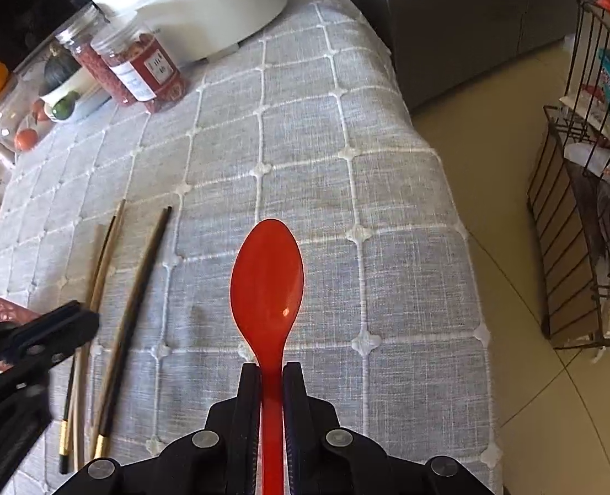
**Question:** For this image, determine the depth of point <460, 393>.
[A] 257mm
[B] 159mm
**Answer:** [B] 159mm

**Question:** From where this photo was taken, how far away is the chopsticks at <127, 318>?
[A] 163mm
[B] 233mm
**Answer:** [B] 233mm

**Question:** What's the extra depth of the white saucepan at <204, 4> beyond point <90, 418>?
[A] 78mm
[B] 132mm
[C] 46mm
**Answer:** [A] 78mm

